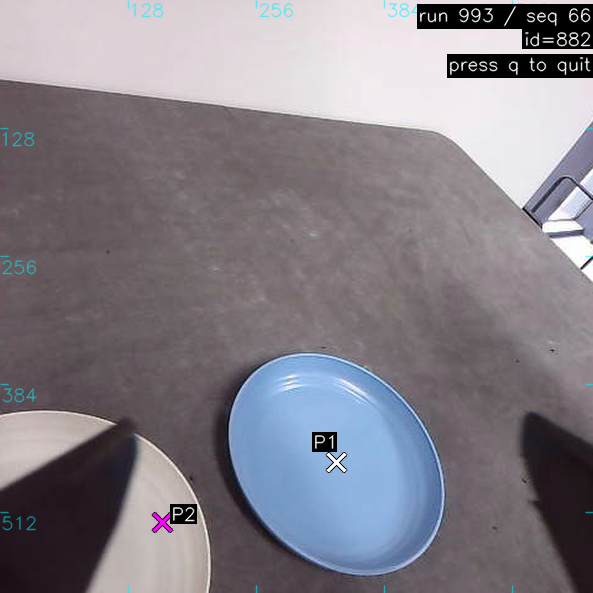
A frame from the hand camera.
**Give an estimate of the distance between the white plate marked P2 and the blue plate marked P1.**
155 millimeters

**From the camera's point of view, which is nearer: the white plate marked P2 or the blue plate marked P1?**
The white plate

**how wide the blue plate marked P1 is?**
197 millimeters

